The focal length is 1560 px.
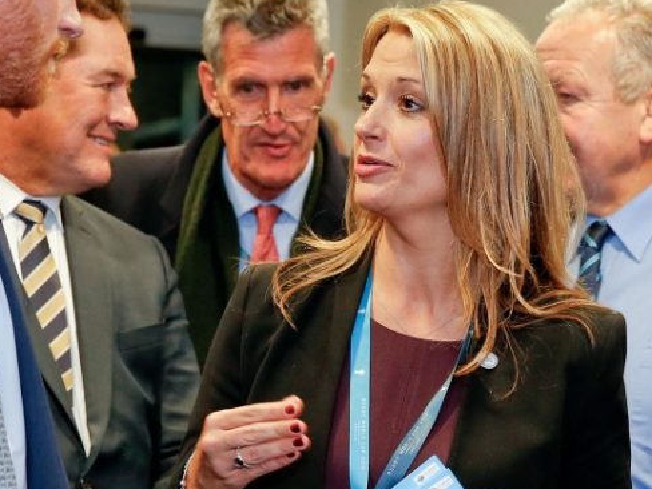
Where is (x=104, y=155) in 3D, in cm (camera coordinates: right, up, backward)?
(-39, 16, -274)

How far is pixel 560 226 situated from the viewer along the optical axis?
2.17 metres

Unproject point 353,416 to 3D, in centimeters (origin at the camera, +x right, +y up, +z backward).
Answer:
(3, -22, -200)

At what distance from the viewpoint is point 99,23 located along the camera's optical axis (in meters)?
2.86

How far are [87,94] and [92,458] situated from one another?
696 mm

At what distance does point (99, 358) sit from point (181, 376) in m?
0.19

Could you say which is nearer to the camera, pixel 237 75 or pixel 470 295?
pixel 470 295

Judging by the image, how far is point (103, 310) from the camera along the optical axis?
2582mm

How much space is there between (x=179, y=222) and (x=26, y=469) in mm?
1513

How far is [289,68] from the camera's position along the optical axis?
3.26 metres

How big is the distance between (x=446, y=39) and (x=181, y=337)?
866mm

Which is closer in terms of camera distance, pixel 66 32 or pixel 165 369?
pixel 66 32

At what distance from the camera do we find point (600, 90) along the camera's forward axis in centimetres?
286

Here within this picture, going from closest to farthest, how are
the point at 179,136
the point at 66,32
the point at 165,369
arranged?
1. the point at 66,32
2. the point at 165,369
3. the point at 179,136

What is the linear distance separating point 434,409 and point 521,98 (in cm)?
45

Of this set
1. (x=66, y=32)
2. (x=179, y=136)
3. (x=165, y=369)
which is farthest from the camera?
(x=179, y=136)

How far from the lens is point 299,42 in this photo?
3.29m

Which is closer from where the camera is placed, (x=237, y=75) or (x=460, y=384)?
(x=460, y=384)

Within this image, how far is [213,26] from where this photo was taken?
3.35 m

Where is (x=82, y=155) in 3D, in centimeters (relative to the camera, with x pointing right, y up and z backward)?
(-42, 15, -268)

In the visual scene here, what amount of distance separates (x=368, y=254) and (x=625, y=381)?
0.70 meters

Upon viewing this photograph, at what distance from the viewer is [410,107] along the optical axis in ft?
7.04

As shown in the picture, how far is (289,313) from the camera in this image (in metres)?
2.08
